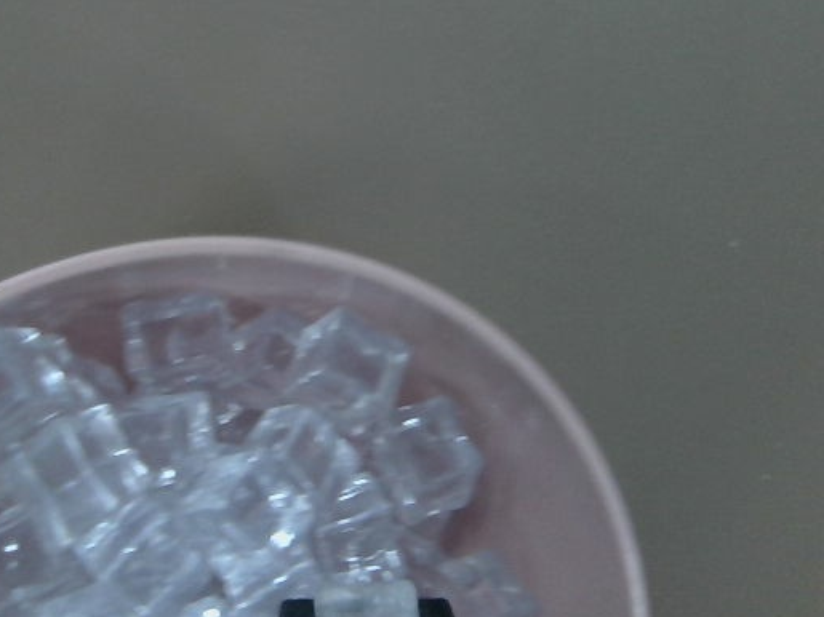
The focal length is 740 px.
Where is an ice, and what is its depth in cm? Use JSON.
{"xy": [428, 464], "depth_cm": 19.9}
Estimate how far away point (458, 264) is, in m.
0.264
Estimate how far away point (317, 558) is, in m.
0.188
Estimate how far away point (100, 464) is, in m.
0.169
